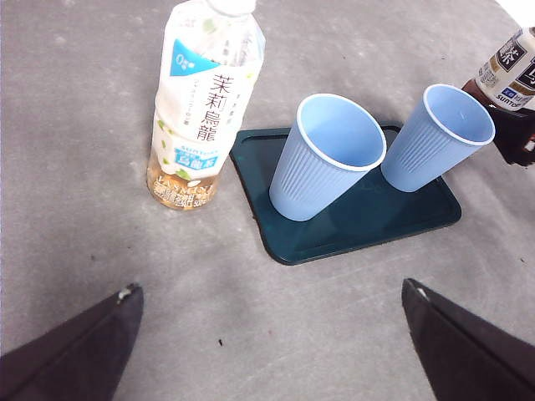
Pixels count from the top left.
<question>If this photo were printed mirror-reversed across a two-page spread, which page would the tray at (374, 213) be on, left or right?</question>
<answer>Left</answer>
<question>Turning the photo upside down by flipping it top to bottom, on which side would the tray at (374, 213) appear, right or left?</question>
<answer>Right</answer>
